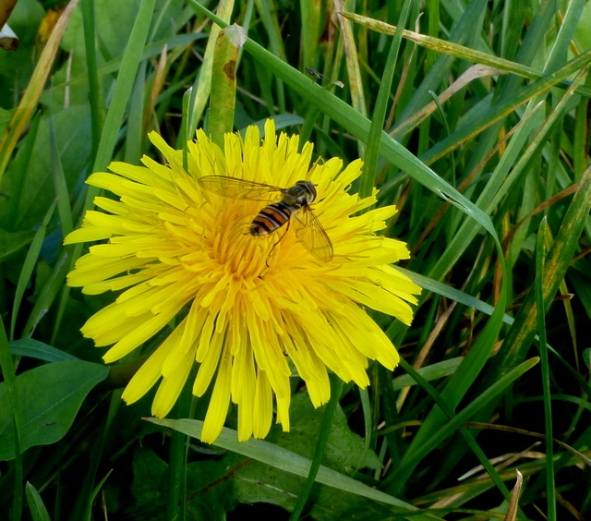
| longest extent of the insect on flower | 1.7 centimeters |
